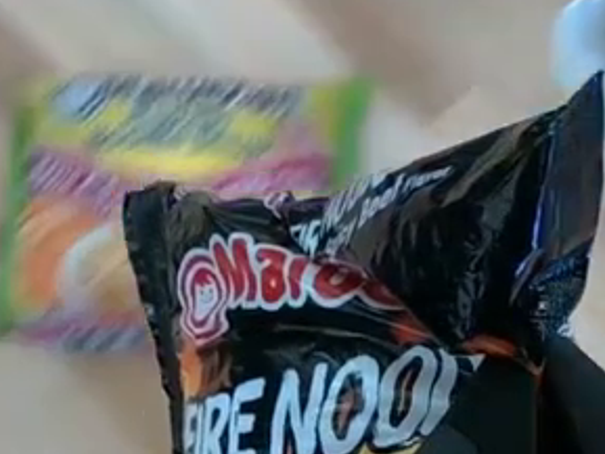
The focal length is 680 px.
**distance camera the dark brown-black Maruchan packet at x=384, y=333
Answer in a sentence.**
The camera is 4.7 inches from the dark brown-black Maruchan packet at x=384, y=333.

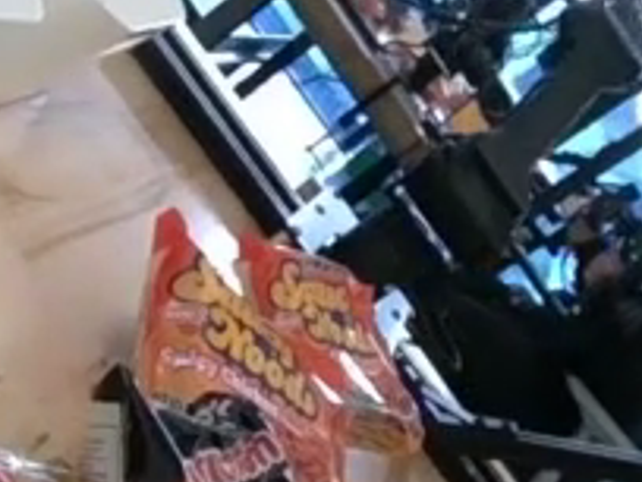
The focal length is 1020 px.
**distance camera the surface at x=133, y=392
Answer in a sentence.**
The camera is 12.1 inches from the surface at x=133, y=392.

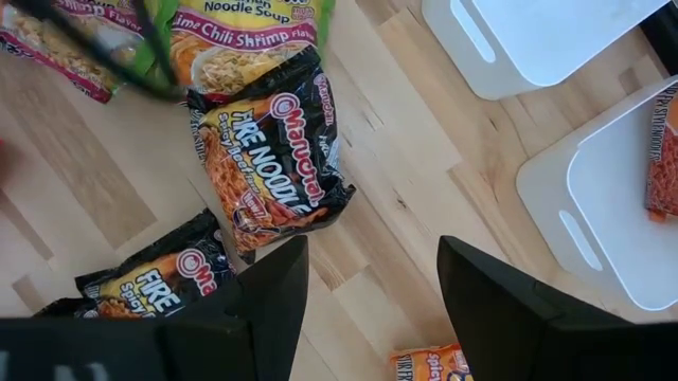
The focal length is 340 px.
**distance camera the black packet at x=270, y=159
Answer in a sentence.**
The camera is 10.6 inches from the black packet at x=270, y=159.

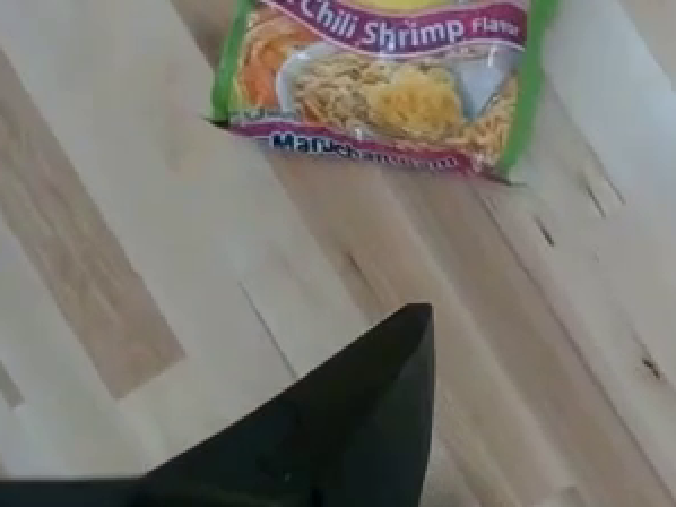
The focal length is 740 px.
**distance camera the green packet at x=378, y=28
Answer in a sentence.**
The camera is 11.7 inches from the green packet at x=378, y=28.

